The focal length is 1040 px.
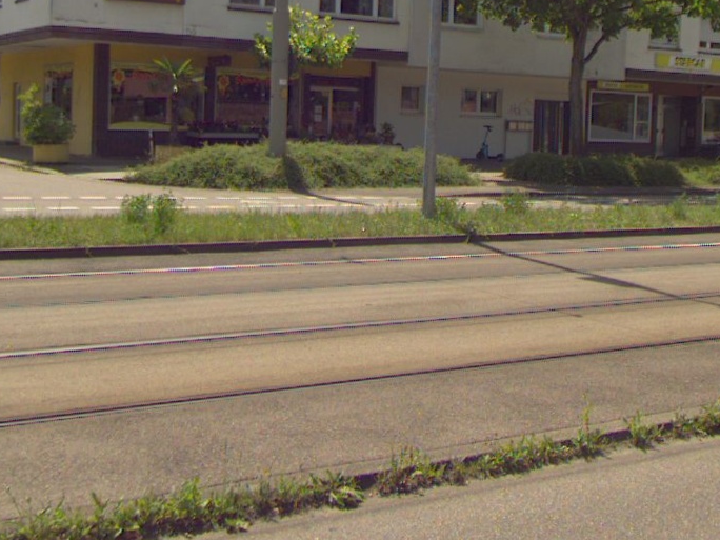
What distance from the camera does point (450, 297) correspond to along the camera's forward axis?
875cm

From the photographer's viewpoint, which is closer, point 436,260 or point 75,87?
point 436,260

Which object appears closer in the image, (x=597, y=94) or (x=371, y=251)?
(x=371, y=251)

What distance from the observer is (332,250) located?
1132cm

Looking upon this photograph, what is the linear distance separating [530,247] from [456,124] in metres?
26.3

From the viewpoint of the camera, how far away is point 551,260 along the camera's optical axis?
11.3 metres

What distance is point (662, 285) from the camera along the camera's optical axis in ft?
32.3

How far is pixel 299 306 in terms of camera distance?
8.02 metres

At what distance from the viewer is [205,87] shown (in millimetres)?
32415

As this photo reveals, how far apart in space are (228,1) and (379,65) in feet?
23.8

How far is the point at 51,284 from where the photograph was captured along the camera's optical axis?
8414 millimetres

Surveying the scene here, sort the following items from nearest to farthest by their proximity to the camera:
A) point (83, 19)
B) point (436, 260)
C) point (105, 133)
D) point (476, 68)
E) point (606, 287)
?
point (606, 287)
point (436, 260)
point (83, 19)
point (105, 133)
point (476, 68)

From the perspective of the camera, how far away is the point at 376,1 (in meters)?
33.8

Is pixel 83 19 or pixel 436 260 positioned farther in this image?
pixel 83 19

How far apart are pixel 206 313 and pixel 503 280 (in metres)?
3.28

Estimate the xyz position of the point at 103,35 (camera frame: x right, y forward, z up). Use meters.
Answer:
(-7.71, 30.27, 6.75)

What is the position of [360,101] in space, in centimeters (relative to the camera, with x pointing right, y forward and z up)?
(1, 3586, 567)

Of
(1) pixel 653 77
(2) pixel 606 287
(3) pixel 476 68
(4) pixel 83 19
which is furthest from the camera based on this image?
(1) pixel 653 77

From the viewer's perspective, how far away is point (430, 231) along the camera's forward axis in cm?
1316

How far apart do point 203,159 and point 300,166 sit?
7.27ft

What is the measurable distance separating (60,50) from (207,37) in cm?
507

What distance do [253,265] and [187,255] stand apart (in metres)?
0.82

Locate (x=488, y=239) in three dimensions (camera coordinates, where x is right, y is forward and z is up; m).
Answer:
(1.55, 12.72, 0.37)
